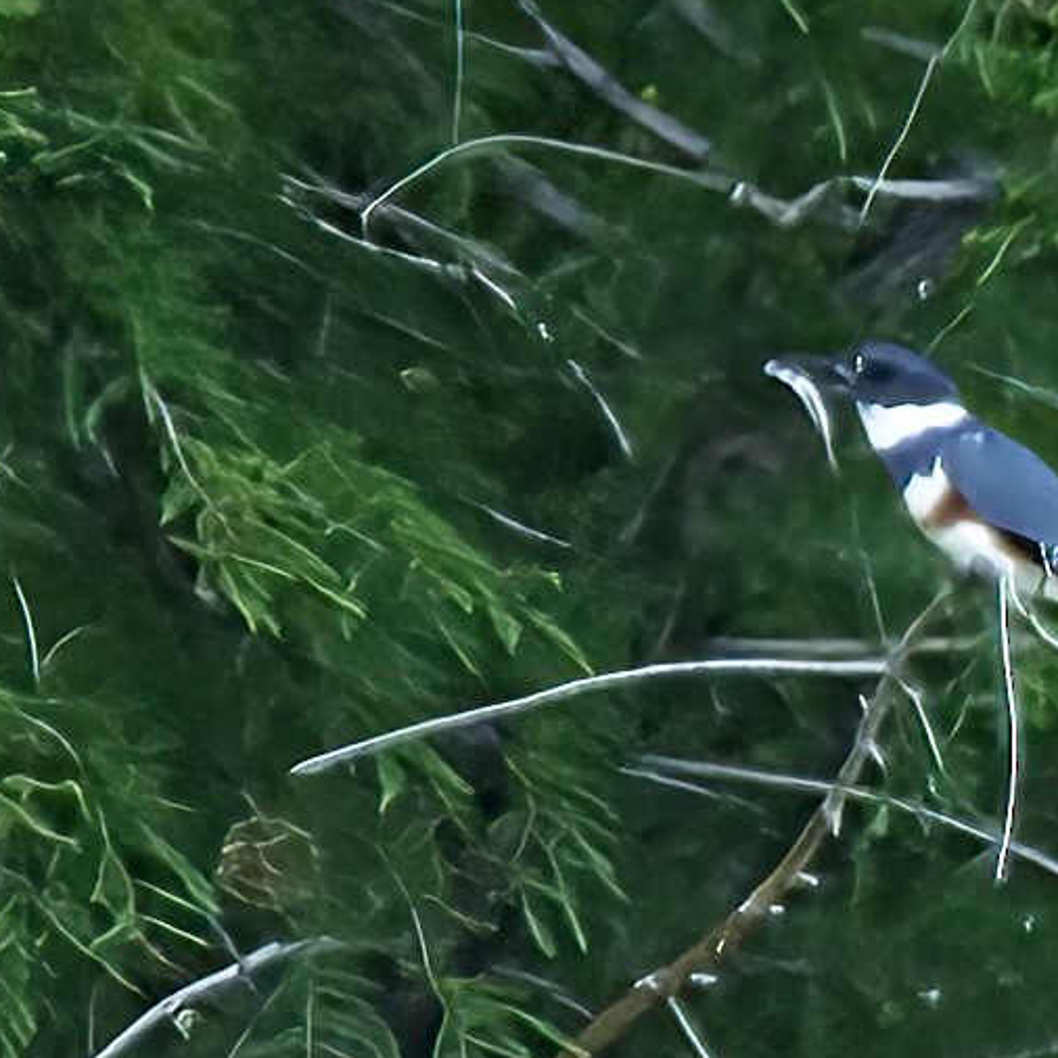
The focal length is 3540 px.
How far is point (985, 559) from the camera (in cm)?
222.8
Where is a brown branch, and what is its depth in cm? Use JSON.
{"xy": [760, 893], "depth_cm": 234.1}
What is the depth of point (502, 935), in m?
2.550
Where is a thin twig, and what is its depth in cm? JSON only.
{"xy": [590, 686], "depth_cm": 226.6}
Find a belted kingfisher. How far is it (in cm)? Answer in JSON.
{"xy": [967, 477], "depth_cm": 220.0}
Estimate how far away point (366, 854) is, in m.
2.475
